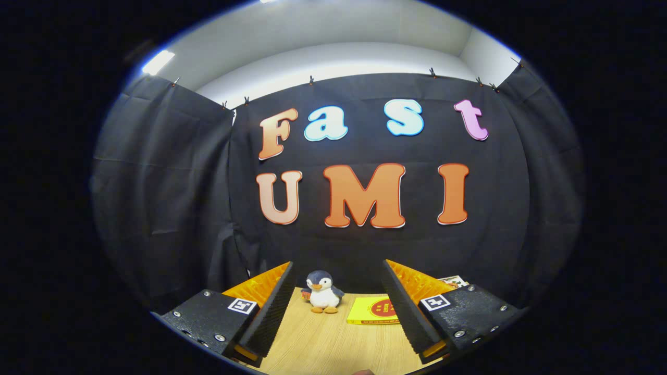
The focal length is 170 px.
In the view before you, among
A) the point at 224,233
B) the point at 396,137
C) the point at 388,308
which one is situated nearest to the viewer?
the point at 388,308

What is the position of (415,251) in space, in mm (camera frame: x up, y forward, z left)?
(-296, 686, -344)

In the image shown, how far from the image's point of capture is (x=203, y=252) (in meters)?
0.735

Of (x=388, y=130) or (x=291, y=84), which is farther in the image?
(x=291, y=84)

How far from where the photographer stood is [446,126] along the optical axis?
0.640 metres

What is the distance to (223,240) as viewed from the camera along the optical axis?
0.862 m

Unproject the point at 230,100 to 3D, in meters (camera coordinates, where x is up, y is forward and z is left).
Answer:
(0.965, 1.067, 0.969)

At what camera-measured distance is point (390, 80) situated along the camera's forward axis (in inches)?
27.92

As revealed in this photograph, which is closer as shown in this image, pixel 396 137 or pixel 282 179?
pixel 396 137

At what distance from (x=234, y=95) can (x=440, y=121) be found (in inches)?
63.15

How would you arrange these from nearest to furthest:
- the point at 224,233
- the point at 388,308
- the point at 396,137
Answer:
the point at 388,308 → the point at 396,137 → the point at 224,233

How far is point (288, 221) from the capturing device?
2.887 ft

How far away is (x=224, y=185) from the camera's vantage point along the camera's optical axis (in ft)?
3.083

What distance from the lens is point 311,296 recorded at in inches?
21.67

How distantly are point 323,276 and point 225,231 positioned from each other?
0.751 meters

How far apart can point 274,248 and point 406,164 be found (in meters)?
0.877

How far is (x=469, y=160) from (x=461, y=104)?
36.3 cm

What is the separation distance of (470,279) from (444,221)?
0.429m

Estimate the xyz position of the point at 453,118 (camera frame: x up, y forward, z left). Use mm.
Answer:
(430, 625, -560)

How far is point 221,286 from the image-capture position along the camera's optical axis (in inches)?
29.27

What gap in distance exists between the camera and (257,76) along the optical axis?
3.315 ft

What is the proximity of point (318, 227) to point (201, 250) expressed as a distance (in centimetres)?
75.8

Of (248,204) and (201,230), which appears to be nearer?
(201,230)
